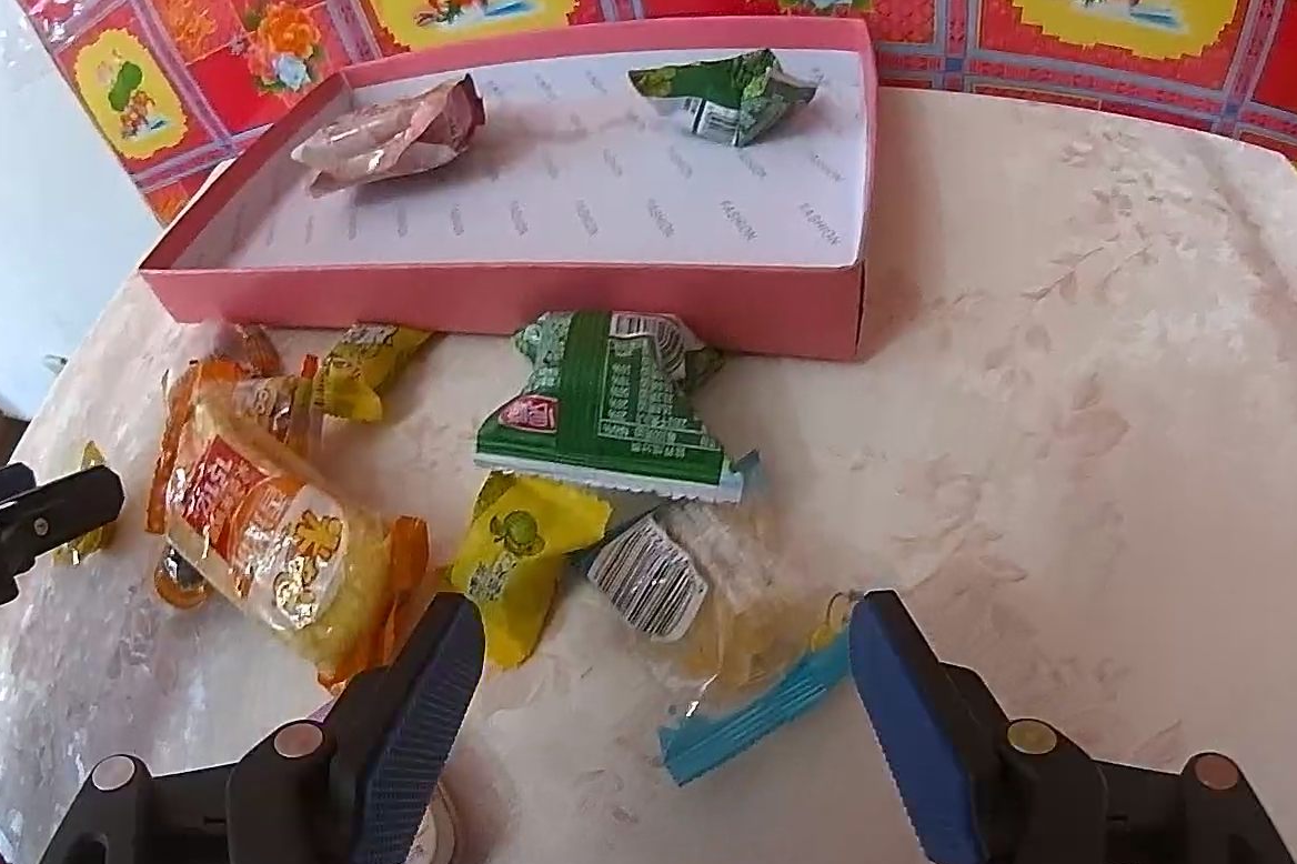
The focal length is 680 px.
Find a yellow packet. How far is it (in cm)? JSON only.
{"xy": [530, 523], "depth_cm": 14.2}
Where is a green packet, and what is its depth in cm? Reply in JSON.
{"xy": [603, 413], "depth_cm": 13.7}
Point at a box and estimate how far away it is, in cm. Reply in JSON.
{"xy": [579, 202], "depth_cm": 23.5}
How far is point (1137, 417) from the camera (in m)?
0.149
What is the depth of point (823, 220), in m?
0.207
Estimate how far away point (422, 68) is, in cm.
30.0
